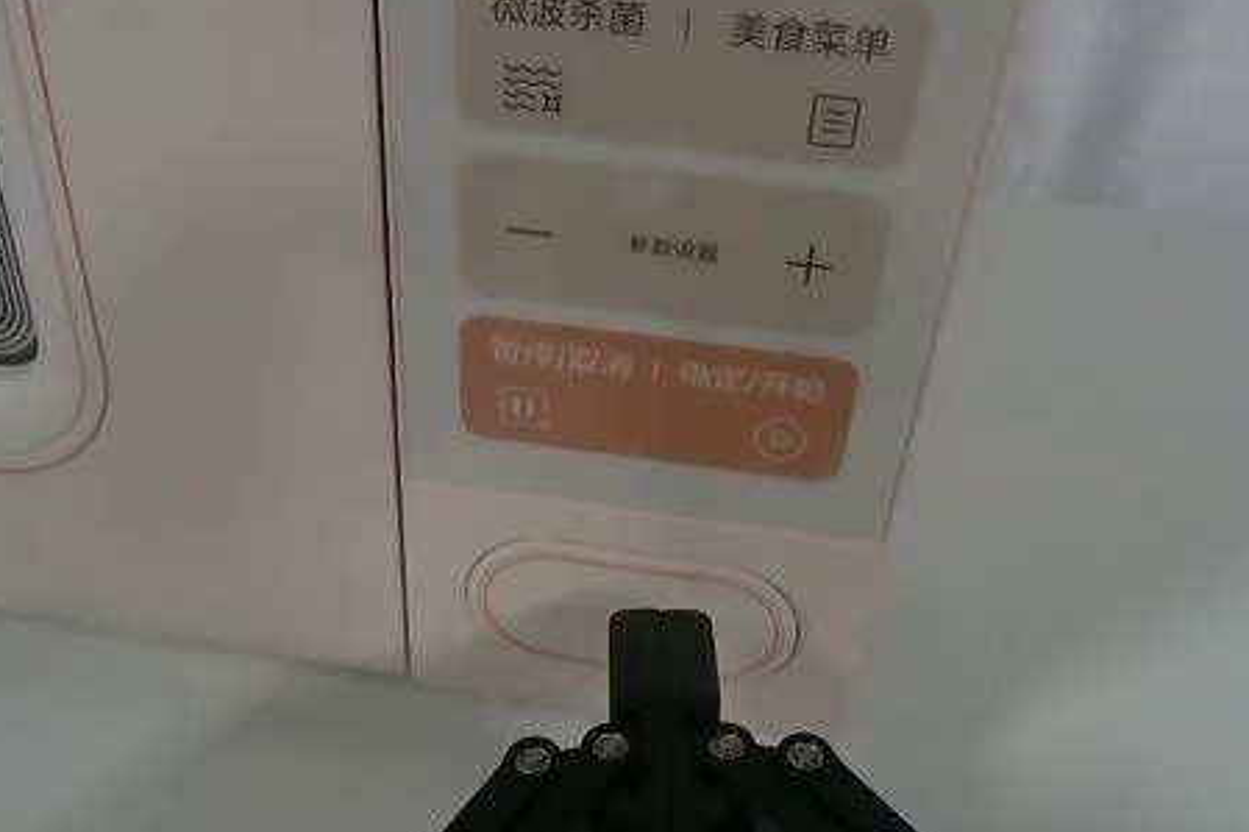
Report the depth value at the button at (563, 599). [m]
approx. 0.190m
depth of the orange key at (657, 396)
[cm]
approx. 16.5cm
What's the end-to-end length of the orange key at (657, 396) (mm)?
approx. 59mm
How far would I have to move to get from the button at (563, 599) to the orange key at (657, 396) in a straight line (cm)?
approx. 4.8cm
